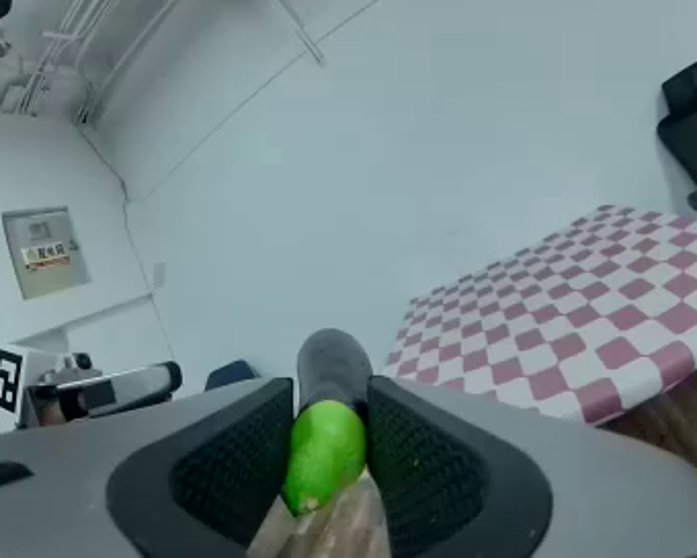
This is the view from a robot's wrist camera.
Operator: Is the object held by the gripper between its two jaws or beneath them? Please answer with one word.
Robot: Between
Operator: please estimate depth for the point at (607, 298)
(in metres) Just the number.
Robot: 0.62
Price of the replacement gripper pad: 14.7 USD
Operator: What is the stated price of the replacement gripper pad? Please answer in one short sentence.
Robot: The stated price of the replacement gripper pad is 14.7 USD.
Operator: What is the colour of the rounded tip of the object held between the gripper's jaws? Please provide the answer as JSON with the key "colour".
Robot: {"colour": "green"}
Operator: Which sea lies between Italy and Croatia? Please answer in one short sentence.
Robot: The Adriatic Sea lies between Italy and Croatia.
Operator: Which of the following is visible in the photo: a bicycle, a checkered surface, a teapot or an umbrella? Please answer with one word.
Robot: Checkered
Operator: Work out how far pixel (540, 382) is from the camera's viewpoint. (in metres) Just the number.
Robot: 0.54
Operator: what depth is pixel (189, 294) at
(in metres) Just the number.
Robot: 1.97
